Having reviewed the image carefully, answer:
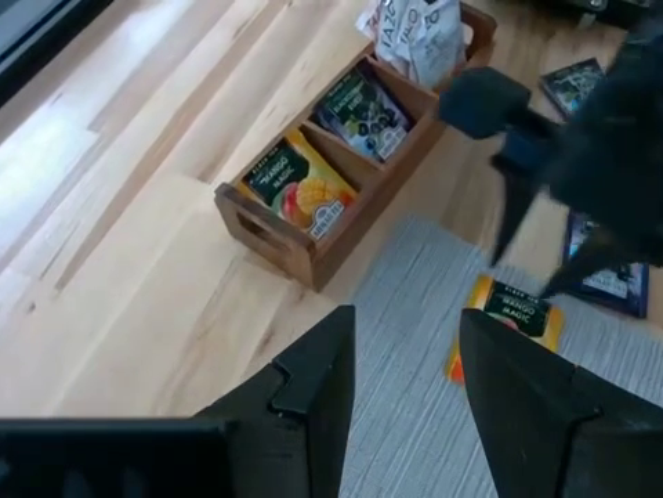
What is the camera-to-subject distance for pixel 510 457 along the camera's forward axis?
75 mm

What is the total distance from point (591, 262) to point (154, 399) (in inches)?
10.64

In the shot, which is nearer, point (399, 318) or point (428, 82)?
point (399, 318)

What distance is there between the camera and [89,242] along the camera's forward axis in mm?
326

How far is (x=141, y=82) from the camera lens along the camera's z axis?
39.0cm

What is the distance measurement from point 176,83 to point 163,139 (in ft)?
0.191

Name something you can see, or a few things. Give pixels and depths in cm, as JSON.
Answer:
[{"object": "wooden tray", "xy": [263, 208], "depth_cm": 27.2}]

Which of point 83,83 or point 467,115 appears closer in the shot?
point 467,115

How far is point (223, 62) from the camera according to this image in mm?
400

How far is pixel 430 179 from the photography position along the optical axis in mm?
346

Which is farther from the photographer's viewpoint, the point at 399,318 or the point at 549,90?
the point at 549,90

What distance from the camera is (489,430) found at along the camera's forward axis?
8.5 cm

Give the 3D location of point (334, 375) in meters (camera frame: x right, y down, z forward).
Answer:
(0.001, 0.021, 0.073)

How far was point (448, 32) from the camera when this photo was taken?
0.334 metres

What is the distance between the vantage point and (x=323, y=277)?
300mm

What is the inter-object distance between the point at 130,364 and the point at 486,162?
294 millimetres

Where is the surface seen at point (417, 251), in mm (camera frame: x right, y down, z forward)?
(63, 2, 319)

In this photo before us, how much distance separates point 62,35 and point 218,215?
0.223 metres
